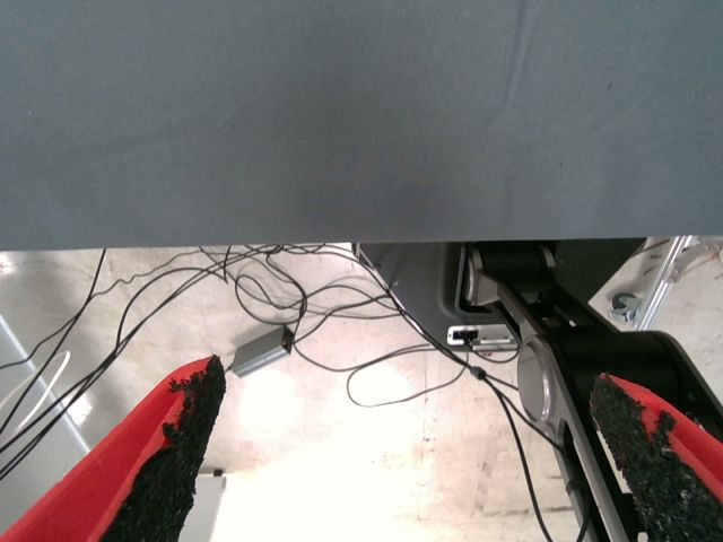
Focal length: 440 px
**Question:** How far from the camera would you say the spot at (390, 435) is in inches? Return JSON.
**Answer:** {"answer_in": 70.0}

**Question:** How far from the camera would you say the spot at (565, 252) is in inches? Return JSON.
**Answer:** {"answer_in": 35.3}

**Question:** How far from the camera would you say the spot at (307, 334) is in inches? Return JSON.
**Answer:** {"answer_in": 57.1}

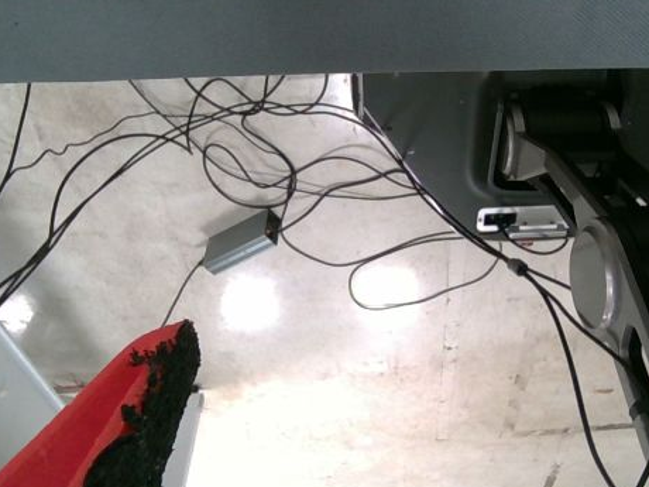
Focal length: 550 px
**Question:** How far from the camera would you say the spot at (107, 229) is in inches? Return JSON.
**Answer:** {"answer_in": 58.4}

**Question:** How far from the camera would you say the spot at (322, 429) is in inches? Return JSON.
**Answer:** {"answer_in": 88.1}

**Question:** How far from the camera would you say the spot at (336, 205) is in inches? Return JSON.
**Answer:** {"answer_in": 54.6}

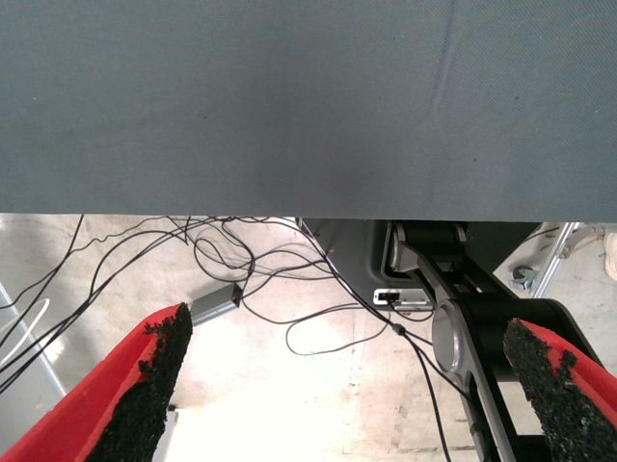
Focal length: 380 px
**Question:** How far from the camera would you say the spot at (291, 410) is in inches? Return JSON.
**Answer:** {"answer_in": 75.1}

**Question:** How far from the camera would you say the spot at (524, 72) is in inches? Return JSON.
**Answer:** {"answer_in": 7.8}

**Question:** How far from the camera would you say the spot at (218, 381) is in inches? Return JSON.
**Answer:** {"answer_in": 69.5}

